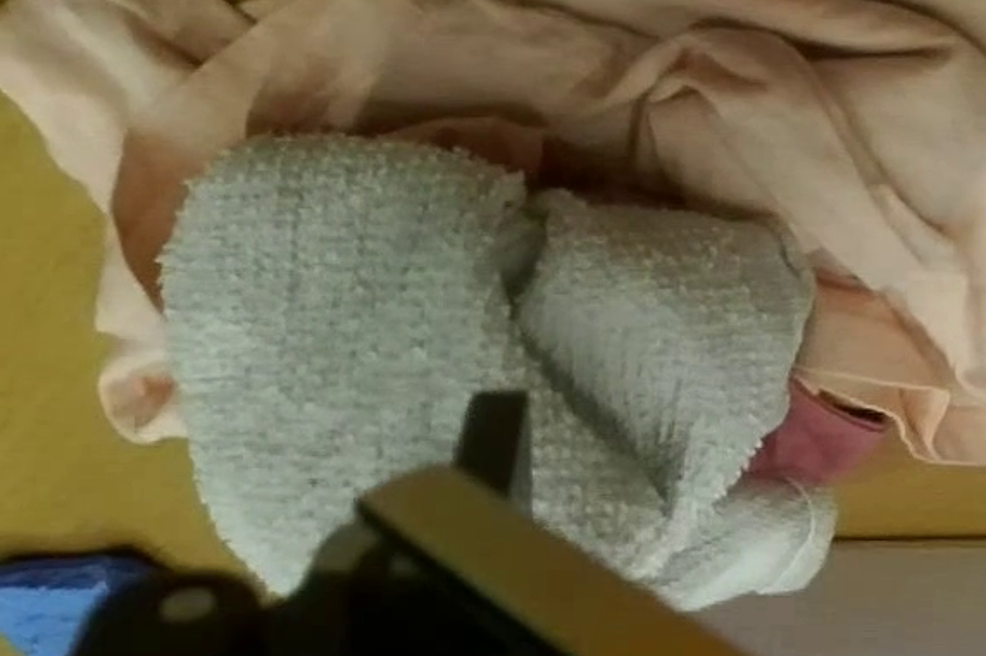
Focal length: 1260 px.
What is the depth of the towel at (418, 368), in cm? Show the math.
Actual size: about 14.2 cm
Endpoints: (171, 360), (788, 381)
Apparent size = sqrt((788 - 171)^2 + (381 - 360)^2) = 617 px
Depth = focal length * actual size / apparent size = 1260 * 14.2 / 617 = 29.0 cm
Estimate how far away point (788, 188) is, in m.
0.296
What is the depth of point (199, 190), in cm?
28.9
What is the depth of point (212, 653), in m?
0.097
